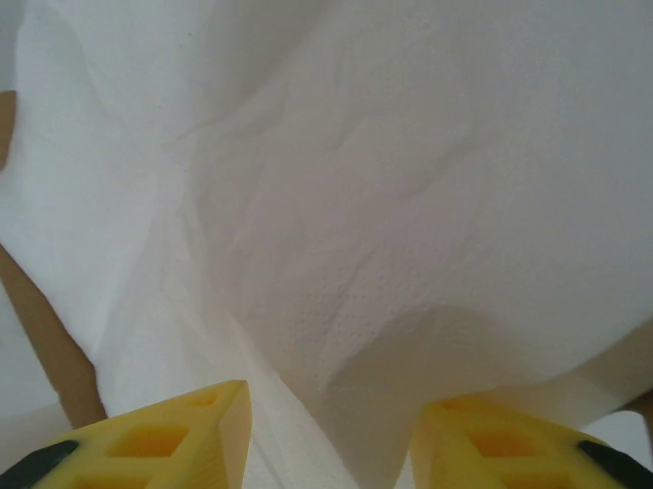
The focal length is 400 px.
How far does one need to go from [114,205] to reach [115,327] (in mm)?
45

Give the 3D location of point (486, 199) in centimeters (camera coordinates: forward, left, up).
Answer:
(7.5, -3.0, 0.9)

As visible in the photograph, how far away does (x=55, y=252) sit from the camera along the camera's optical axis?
0.159 m

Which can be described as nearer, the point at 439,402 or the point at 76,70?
the point at 439,402

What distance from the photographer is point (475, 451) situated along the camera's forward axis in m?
0.062

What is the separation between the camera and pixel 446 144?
77mm

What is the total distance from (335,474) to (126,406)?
8.6 cm

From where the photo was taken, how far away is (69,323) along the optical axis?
163mm

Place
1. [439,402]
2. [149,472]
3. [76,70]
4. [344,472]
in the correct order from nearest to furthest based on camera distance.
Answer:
[149,472] → [439,402] → [344,472] → [76,70]

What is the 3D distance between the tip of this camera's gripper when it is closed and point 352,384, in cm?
0.7

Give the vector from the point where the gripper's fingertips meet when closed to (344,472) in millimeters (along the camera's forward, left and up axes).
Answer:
(7, -4, -21)

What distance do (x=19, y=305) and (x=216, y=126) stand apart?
0.129 metres

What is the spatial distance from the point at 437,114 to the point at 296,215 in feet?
0.129

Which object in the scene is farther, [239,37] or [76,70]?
[76,70]

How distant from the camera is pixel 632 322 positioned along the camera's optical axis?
66 mm

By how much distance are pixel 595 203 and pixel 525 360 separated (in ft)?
0.101

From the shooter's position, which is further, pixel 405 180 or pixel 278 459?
pixel 278 459

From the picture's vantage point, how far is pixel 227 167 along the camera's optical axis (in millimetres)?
108

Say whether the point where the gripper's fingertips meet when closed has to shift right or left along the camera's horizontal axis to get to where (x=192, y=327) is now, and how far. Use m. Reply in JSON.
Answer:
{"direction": "left", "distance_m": 0.042}

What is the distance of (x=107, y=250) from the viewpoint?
0.143 meters

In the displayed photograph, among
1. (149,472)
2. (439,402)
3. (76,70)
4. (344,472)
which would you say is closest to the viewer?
(149,472)

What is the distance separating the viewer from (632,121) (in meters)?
0.062

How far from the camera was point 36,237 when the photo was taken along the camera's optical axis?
16.4 centimetres

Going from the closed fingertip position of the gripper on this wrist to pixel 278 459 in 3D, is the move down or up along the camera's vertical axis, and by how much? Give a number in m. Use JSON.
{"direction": "down", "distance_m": 0.024}

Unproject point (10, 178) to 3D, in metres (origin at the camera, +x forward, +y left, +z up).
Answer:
(0.165, 0.131, 0.029)

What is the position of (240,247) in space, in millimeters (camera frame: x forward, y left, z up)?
(109, 23, 0)
